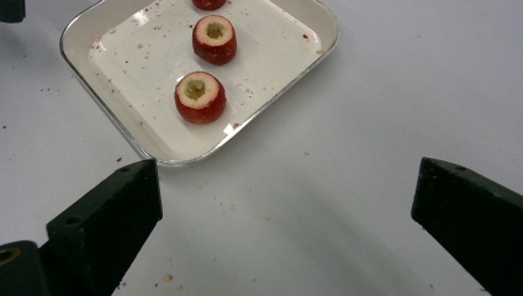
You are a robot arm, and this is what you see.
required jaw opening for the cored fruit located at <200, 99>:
28 mm
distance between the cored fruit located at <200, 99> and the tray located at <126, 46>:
92 mm
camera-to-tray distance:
197 mm
